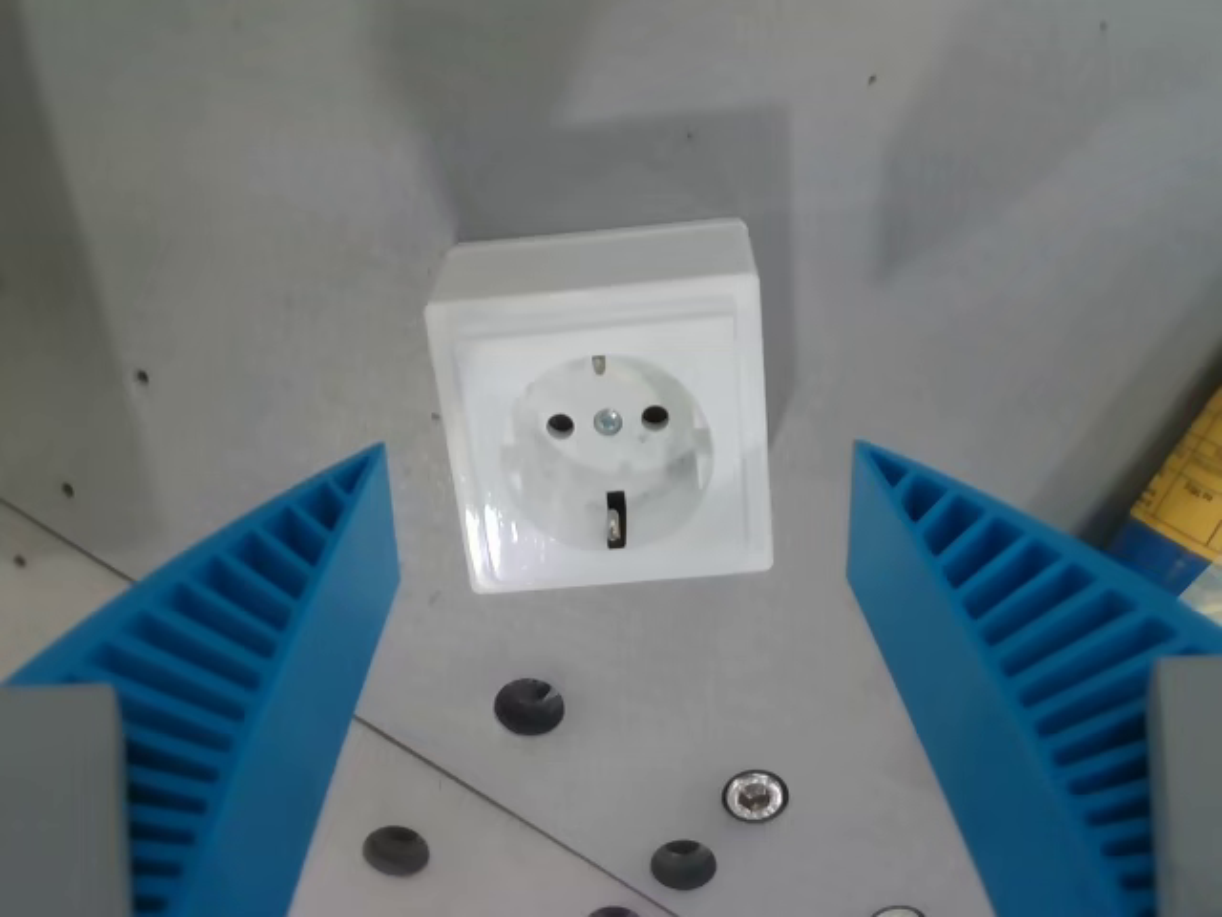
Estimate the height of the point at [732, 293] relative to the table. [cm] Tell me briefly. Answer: Its height is 4.6 cm.
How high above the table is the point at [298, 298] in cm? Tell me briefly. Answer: It's 0.0 cm up.
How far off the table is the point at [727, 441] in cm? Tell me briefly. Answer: It's 4.9 cm up.
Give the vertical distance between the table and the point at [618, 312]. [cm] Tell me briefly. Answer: Its height is 4.6 cm.
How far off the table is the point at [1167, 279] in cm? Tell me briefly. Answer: Its height is 0.0 cm.
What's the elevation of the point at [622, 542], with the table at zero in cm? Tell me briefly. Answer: Its height is 4.8 cm.
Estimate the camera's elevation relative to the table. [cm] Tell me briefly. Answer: The camera is at 24.7 cm.
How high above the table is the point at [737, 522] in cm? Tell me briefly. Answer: It's 4.8 cm up.
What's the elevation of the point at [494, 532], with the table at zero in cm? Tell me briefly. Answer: It's 4.5 cm up.
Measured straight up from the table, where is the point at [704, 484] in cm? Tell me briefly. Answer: Its height is 4.7 cm.
